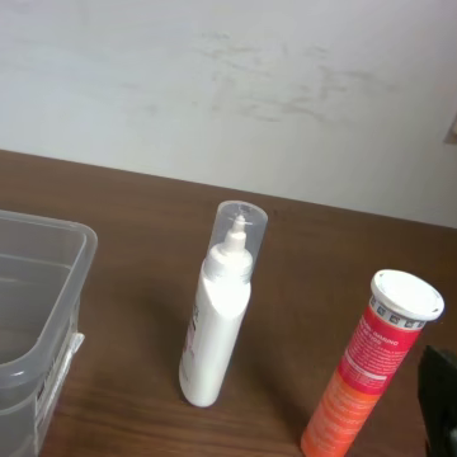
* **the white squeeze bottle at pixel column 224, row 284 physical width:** 3.0 centimeters.
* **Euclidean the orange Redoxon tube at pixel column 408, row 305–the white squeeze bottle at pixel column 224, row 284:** 9.4 centimeters.
